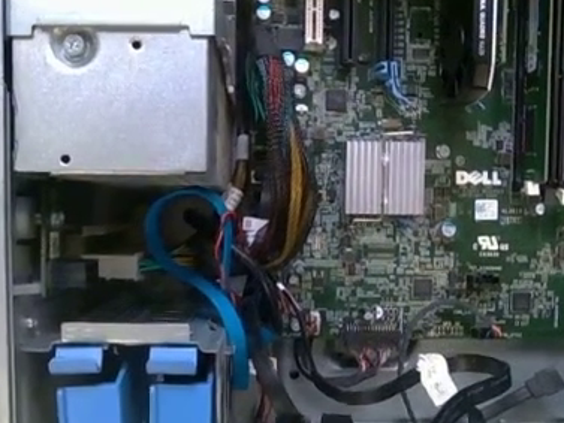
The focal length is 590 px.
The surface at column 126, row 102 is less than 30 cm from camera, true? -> Yes
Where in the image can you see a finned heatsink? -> column 383, row 177
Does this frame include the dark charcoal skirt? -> No
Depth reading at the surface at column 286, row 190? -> 25.7 cm
